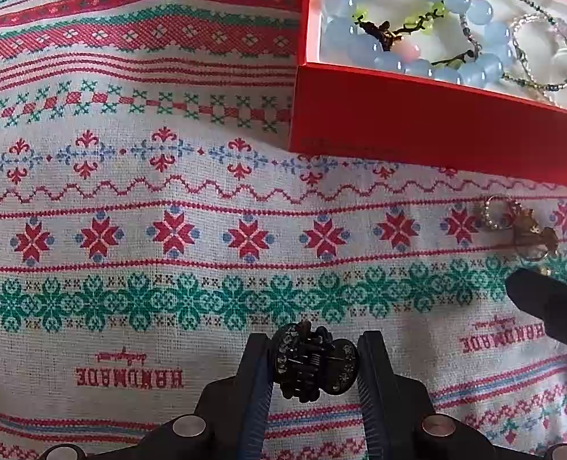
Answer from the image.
nearer of point (127, 421) and point (418, 260)	point (127, 421)
depth at the red box at (463, 131)	149 mm
depth to the patterned cloth at (89, 188)	154 mm
range point (545, 235) to point (119, 391)	195 mm
